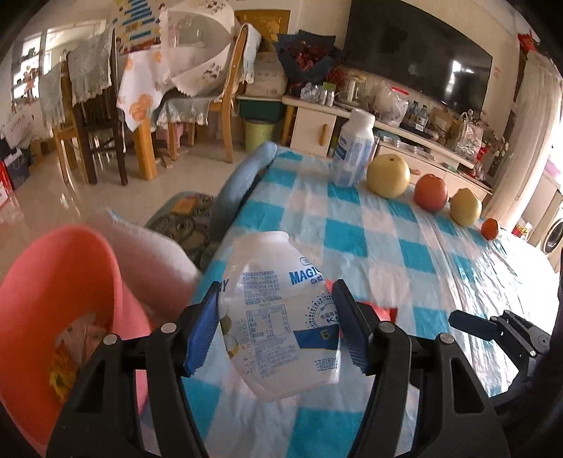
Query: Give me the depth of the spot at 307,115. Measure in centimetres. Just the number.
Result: 116.8
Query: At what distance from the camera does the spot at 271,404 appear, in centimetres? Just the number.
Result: 11.8
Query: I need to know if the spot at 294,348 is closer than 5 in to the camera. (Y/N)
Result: Y
